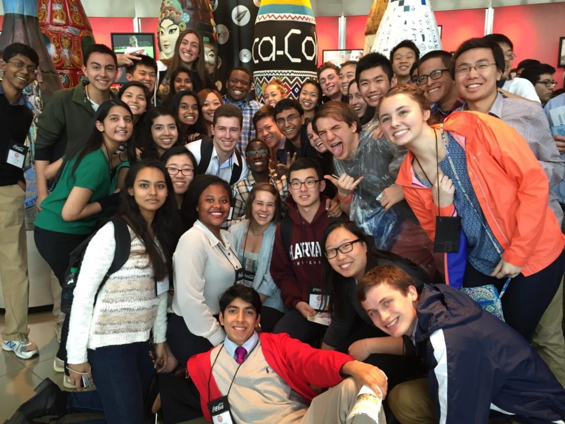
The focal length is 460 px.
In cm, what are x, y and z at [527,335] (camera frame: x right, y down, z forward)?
(114, 57, 215)

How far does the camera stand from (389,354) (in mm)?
2338

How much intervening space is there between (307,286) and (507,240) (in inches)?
49.6

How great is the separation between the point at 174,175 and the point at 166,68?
5.99 ft

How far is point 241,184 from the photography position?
11.2 feet

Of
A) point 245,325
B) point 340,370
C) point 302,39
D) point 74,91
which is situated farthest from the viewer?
point 302,39

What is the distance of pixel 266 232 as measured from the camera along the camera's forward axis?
3104 millimetres

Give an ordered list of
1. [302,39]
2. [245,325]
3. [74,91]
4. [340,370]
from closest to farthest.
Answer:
[340,370], [245,325], [74,91], [302,39]

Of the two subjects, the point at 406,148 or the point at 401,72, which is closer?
the point at 406,148

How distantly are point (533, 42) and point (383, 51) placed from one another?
6.66m

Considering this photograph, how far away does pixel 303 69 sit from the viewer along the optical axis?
4770 mm

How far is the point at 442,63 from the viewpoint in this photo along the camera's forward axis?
287 cm

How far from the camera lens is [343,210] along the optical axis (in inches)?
111

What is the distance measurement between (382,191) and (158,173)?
1217 mm

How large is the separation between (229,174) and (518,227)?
206 centimetres

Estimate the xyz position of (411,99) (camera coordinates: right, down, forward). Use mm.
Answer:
(571, -498, 2049)

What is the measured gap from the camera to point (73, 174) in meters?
2.70

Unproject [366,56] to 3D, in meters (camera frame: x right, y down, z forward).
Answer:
(0.54, -1.00, 2.96)

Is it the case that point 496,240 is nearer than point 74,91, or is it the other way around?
point 496,240

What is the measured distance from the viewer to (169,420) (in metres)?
2.50

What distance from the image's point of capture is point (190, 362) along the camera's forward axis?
230cm

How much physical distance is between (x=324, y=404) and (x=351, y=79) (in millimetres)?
2858

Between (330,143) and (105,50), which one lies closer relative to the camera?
(330,143)
